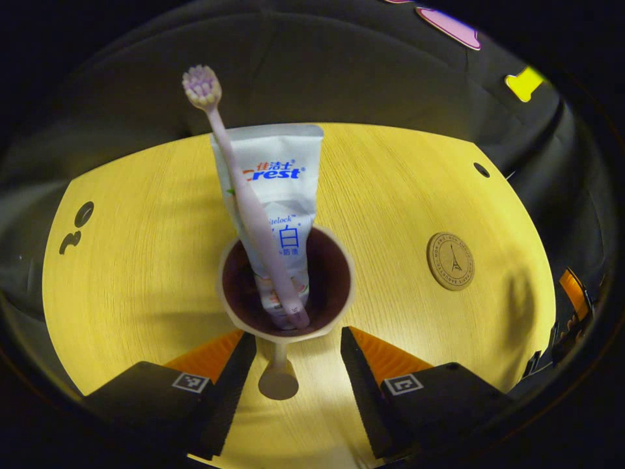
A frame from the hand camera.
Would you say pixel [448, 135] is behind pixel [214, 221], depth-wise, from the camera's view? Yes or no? yes
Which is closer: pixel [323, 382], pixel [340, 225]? Pretty sure it's pixel [323, 382].
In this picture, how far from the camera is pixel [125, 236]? I'd estimate 18.9 cm.
